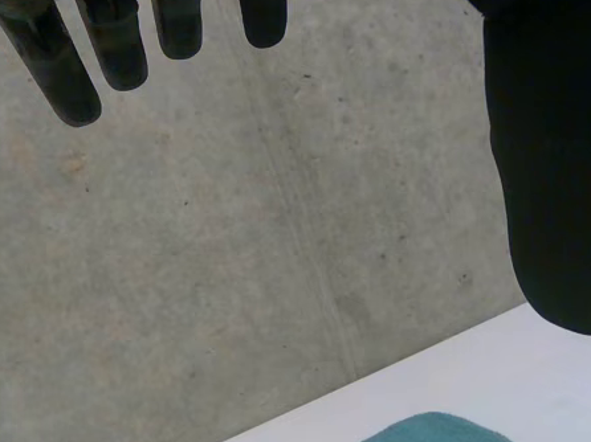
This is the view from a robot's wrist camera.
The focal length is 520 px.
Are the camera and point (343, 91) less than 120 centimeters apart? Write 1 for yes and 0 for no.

1

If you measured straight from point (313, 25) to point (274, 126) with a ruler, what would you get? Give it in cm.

14.9

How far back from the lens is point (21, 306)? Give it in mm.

626

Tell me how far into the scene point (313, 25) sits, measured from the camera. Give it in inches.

28.3

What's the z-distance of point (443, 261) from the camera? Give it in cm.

77.6

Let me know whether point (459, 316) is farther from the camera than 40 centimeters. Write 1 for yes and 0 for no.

1

